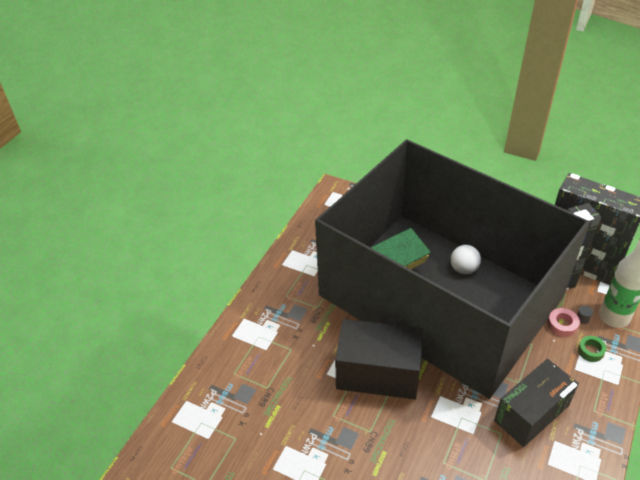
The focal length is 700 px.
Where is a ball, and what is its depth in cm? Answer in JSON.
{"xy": [465, 259], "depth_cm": 142.4}
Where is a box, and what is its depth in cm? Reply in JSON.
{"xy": [378, 359], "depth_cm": 121.6}
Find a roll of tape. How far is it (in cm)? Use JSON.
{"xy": [561, 328], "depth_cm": 134.3}
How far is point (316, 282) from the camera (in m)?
1.467
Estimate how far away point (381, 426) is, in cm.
123.2
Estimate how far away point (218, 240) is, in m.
2.794
